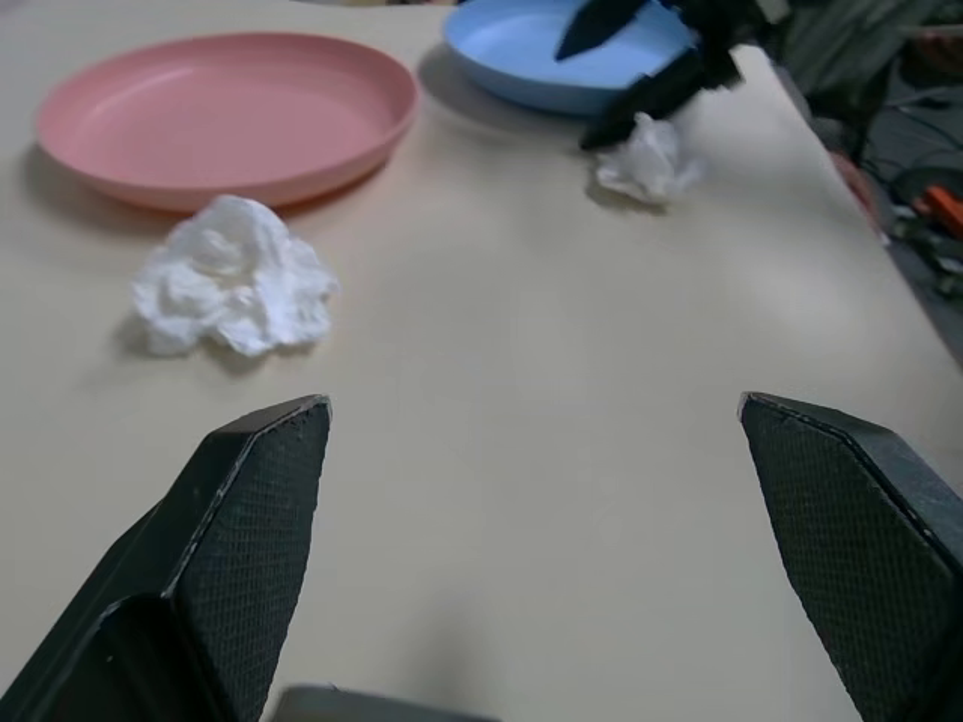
Prompt: Tell me if the crumpled white tissue wad would slide into a 0.054 m opening without touching the sides.
Response: no

